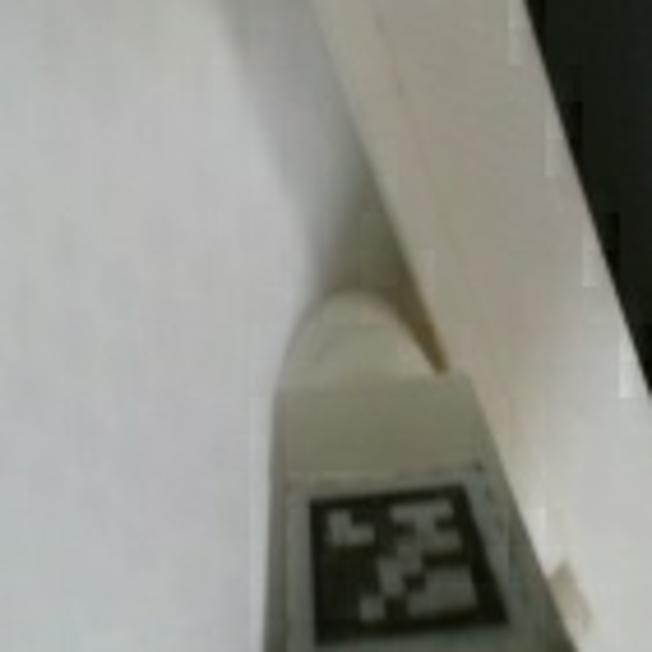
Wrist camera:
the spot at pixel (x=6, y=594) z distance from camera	147mm
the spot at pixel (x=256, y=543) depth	148mm
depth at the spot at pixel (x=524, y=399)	120mm
